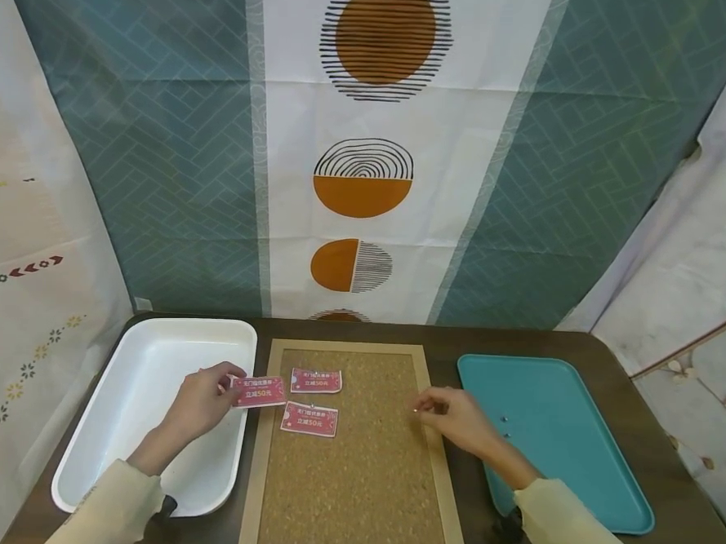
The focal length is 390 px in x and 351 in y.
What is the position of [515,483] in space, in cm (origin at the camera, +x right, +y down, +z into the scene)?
(18.7, 29.1, 50.7)

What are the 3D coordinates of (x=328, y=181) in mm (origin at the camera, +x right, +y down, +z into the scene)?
(-54, -156, 599)

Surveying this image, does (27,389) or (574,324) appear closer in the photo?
(27,389)

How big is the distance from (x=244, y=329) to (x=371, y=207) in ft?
1.103

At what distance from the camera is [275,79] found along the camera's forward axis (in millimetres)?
488

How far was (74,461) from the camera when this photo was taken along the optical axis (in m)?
0.503

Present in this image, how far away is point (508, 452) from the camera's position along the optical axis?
1.727 ft

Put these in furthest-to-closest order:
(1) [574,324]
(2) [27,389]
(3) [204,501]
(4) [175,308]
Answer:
(1) [574,324]
(4) [175,308]
(2) [27,389]
(3) [204,501]

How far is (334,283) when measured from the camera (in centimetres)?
74.6

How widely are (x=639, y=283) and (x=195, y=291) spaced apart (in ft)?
2.703

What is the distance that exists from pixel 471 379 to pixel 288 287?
386 mm

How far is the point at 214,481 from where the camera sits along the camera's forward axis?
51.4cm

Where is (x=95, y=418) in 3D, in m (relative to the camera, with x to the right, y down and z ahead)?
(-0.420, 0.257, 0.556)

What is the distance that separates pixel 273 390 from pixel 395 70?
0.537m

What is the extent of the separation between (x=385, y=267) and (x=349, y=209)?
0.505 ft

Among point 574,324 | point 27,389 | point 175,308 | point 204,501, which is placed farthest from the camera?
point 574,324

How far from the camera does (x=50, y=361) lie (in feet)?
1.917

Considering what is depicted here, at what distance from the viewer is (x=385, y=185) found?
613mm

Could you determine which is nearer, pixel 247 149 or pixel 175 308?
pixel 247 149

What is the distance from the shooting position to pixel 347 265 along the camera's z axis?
71.7 cm

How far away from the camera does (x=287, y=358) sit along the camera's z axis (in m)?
0.728

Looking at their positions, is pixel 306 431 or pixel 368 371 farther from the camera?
pixel 368 371

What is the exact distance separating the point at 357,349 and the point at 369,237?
0.252m
